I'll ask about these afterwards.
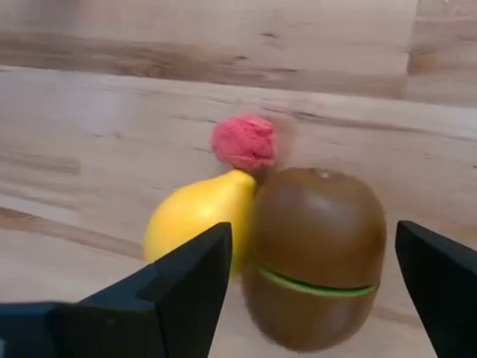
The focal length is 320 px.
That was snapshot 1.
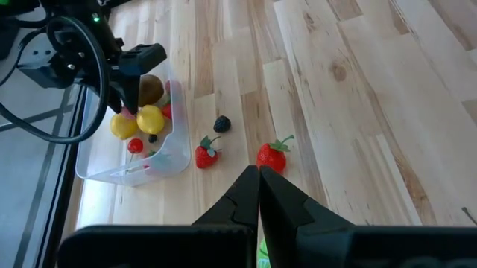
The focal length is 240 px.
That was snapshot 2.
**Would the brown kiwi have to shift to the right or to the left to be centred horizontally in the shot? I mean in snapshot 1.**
left

